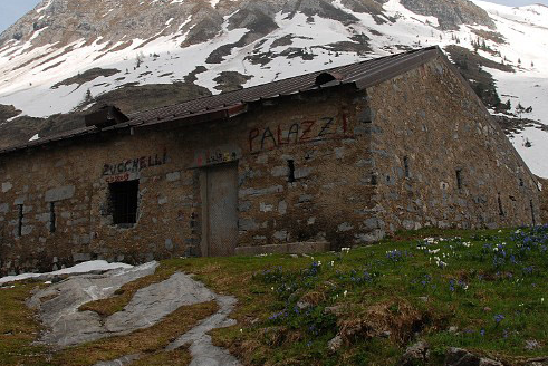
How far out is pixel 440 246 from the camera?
1205 cm

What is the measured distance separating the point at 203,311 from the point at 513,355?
204 inches

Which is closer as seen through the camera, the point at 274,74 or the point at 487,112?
the point at 487,112

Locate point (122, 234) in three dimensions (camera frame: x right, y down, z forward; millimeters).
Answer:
(-4475, 1515, 17984)

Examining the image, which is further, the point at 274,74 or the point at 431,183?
the point at 274,74

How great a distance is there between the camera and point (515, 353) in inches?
254

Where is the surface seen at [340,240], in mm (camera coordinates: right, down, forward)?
(1569, 1331, 14048)

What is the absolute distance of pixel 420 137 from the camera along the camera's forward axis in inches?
649

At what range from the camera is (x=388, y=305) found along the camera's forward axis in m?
8.00

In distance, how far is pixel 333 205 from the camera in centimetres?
1429

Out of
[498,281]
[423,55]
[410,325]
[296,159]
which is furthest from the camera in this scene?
[423,55]

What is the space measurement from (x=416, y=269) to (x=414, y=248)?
2.08 meters

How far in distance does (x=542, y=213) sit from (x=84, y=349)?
21947 millimetres

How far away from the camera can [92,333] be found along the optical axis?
31.7ft

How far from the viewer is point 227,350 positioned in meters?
8.23

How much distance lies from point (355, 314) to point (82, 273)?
9.10 metres

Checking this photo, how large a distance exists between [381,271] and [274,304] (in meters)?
1.85

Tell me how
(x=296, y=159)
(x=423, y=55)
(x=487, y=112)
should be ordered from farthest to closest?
(x=487, y=112) → (x=423, y=55) → (x=296, y=159)

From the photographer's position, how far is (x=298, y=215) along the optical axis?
1476cm

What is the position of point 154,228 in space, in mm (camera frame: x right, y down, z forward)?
(-3404, 1275, 17356)

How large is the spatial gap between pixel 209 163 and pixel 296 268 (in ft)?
20.5

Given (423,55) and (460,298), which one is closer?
(460,298)

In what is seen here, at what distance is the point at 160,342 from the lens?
895 cm
